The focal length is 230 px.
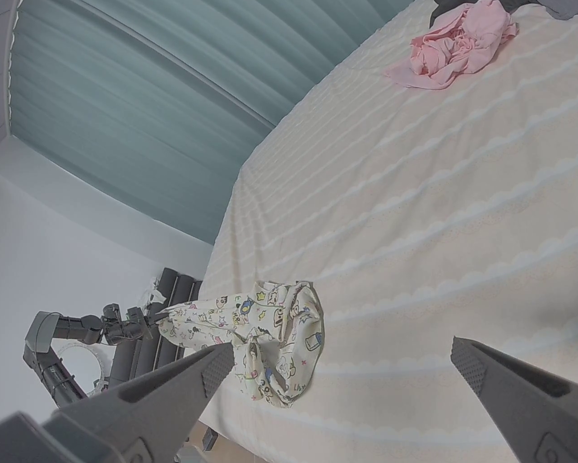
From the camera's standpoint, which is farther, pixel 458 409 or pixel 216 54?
pixel 216 54

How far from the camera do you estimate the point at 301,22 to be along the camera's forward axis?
1042mm

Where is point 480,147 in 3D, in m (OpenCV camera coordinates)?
(0.249, -0.114, 0.232)

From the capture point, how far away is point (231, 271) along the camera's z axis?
782mm

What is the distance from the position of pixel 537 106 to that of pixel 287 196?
0.626 metres

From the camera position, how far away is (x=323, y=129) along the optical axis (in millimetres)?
727

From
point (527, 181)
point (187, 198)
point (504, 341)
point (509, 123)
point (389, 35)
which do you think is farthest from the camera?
point (187, 198)

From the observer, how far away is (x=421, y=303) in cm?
23.1

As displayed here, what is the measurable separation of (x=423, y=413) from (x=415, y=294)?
0.436 ft

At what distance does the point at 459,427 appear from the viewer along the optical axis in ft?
0.451

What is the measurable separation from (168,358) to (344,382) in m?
2.189

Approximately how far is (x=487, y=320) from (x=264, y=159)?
1.181 meters

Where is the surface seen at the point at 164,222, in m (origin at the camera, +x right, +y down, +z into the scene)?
(-1.366, -0.099, 2.467)

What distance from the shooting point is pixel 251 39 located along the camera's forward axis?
1144 mm

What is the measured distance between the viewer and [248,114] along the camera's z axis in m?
1.513

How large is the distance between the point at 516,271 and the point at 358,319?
0.678 ft

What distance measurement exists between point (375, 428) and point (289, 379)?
14.7cm

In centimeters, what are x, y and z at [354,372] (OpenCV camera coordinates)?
(7.8, 18.3, 26.5)

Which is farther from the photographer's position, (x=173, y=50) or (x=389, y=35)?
(x=173, y=50)

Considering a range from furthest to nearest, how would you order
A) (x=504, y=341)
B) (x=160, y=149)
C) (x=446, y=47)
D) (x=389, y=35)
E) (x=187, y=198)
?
(x=187, y=198), (x=160, y=149), (x=389, y=35), (x=446, y=47), (x=504, y=341)

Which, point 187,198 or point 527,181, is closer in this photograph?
point 527,181

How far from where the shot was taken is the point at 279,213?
0.697 meters

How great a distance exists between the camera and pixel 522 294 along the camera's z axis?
142mm
